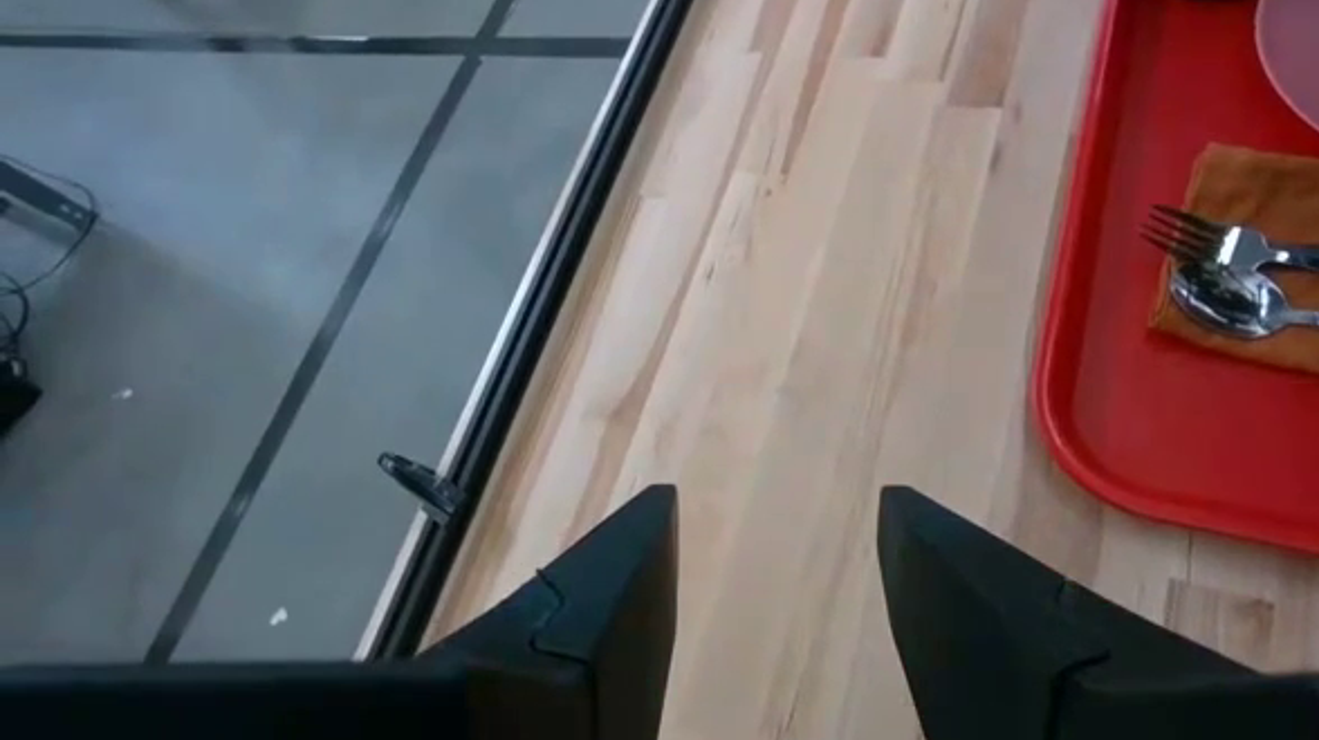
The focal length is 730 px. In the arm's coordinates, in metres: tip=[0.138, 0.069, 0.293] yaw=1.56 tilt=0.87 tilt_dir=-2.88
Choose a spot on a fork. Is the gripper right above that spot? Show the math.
Fork: at (1203, 232)
Where the gripper would land: (923, 698)
Gap right in the picture ≈ 0.182 m
Gap up in the picture ≈ 0.232 m
Picture right, in the arm's axes = (cos(yaw), sin(yaw)) = (cos(1.56), sin(1.56)) = (0.011, 1.000)
Picture up, in the arm's axes = (-sin(yaw), cos(yaw)) = (-1.000, 0.011)
Move = gap right × picture right + gap up × picture up = 0.182 × (0.011, 1.000) + 0.232 × (-1.000, 0.011) = (-0.230, 0.185) m
Target = tip + move = (0.138, 0.069) + (-0.230, 0.185) = (-0.092, 0.254) m
Distance to move = √((-0.230)² + 0.185²) = 0.295 m
Lined up (within 0.02 m)? 0.295 ≥ 0.02, so no
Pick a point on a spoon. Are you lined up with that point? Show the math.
Spoon: at (1234, 310)
Where the gripper would land: (923, 698)
Gap right in the picture ≈ 0.184 m
Gap up in the picture ≈ 0.182 m
Picture right, in the arm's axes = (cos(yaw), sin(yaw)) = (cos(1.56), sin(1.56)) = (0.011, 1.000)
Picture up, in the arm's axes = (-sin(yaw), cos(yaw)) = (-1.000, 0.011)
Move = gap right × picture right + gap up × picture up = 0.184 × (0.011, 1.000) + 0.182 × (-1.000, 0.011) = (-0.180, 0.186) m
Target = tip + move = (0.138, 0.069) + (-0.180, 0.186) = (-0.042, 0.255) m
Distance to move = √((-0.180)² + 0.186²) = 0.259 m
Lined up (within 0.02 m)? 0.259 ≥ 0.02, so no
